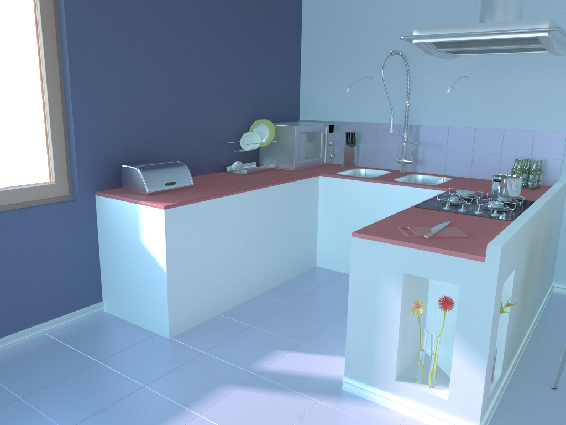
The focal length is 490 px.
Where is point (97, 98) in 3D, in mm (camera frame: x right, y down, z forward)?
(-1060, -649, 2801)

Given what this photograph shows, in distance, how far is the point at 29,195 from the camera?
261cm

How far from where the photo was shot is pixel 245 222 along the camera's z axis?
311 cm

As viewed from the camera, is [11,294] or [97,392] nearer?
[97,392]

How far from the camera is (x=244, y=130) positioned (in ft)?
12.8

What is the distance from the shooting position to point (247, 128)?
3.92 m

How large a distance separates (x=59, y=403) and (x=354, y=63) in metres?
3.25

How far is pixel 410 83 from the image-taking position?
12.6 ft

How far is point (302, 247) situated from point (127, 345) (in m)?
1.53

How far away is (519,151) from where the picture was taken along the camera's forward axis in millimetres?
3453

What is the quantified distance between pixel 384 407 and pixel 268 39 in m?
2.95

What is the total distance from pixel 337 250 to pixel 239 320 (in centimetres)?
114

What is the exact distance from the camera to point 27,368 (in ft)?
7.84

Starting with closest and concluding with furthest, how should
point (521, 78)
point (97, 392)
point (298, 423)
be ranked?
1. point (298, 423)
2. point (97, 392)
3. point (521, 78)

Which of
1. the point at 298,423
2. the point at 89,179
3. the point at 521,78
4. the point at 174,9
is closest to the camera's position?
the point at 298,423

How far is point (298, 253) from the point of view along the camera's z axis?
368 cm

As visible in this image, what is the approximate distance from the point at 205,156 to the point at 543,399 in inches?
100.0

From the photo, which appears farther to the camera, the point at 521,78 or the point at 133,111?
the point at 521,78

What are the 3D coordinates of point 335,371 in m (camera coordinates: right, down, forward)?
(0.26, 0.78, 2.42)

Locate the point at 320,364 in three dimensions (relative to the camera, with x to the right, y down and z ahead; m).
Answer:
(0.19, 0.77, 2.48)

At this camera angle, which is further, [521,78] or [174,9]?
[521,78]

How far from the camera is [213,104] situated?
3566 mm

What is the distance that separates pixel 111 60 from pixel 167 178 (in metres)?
0.75
